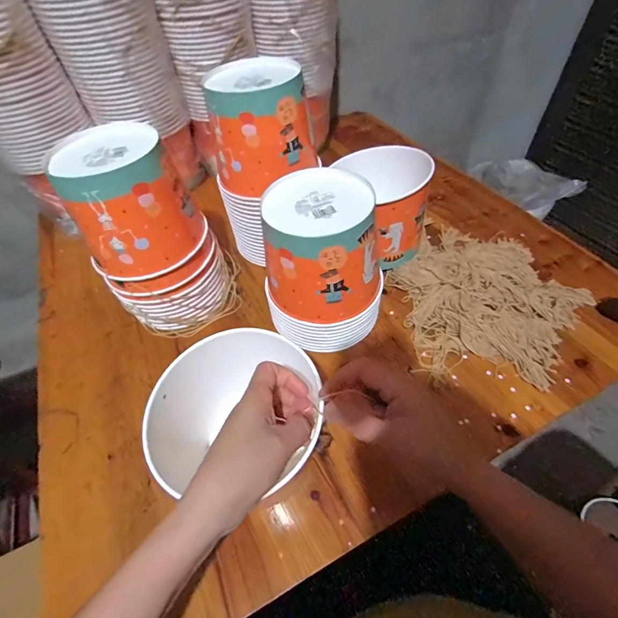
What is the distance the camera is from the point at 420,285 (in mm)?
525

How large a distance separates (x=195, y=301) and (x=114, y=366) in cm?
15.9

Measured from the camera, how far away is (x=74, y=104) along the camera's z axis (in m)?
0.607

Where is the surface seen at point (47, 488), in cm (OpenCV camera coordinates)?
(-31.7, 21.8, 42.0)

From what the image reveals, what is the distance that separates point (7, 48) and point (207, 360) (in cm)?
55.5

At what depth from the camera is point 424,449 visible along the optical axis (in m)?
0.413

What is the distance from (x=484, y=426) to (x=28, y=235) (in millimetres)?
1070

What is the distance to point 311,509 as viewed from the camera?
382 millimetres

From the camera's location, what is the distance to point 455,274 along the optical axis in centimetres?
52.0

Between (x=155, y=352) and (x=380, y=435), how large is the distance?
353 millimetres

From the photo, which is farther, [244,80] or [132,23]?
[132,23]

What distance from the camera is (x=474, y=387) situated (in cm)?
44.8

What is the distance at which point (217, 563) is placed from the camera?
362 millimetres

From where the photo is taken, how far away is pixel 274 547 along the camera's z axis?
1.198ft

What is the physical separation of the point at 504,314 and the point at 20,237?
3.547 ft

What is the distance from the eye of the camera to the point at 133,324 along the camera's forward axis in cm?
57.2

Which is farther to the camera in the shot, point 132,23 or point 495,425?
point 132,23

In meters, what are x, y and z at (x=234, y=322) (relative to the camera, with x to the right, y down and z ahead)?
(-0.118, 0.021, 0.545)

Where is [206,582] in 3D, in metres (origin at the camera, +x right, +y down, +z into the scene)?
(-0.105, 0.279, 0.353)

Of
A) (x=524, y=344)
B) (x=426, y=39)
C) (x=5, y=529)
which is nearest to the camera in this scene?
(x=524, y=344)

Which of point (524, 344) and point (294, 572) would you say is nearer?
point (294, 572)

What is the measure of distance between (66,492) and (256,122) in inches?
20.08

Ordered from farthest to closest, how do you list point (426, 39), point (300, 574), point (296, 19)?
point (426, 39)
point (296, 19)
point (300, 574)
